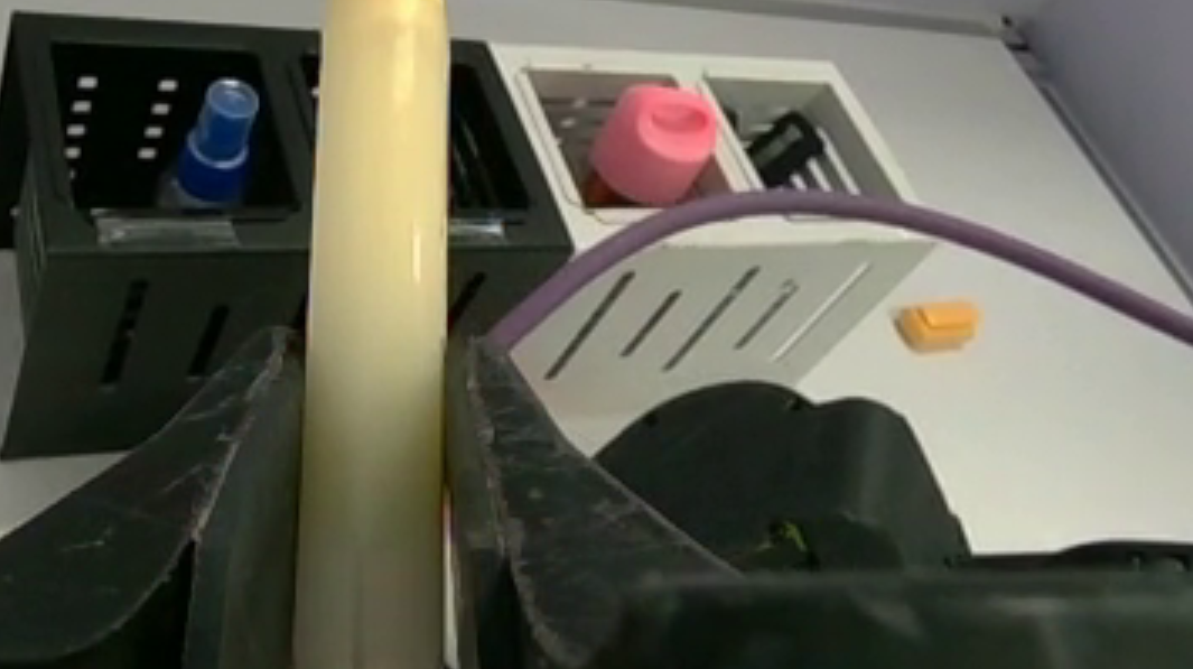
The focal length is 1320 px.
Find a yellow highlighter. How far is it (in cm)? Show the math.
Pixel: (378, 260)
Edge pixels: (311, 288), (445, 289)
Span in pixels = sqrt((445 - 311)^2 + (289 - 288)^2) = 134 px
Actual span: about 1.4 cm
Depth = focal length * actual span / span in pixels = 1320 * 1.4 / 134 = 13.8 cm
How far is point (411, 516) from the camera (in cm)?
9.1
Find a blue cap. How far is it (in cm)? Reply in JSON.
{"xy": [213, 159], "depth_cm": 44.1}
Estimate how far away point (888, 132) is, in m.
0.829
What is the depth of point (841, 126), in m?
0.597
